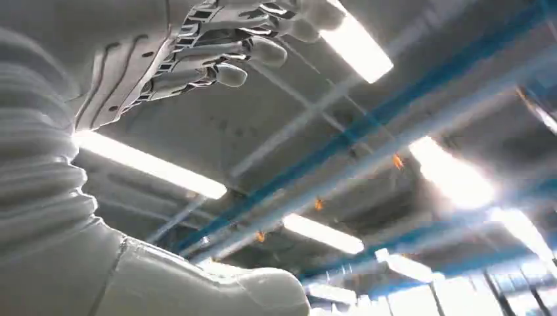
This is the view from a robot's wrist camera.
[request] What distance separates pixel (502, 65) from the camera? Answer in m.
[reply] 1.94 metres
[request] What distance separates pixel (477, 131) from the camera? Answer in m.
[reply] 2.30 metres
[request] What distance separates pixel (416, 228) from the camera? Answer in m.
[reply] 3.19 metres
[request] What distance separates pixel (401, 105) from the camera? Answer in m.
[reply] 2.09 metres
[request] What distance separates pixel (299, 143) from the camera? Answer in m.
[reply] 2.45 metres
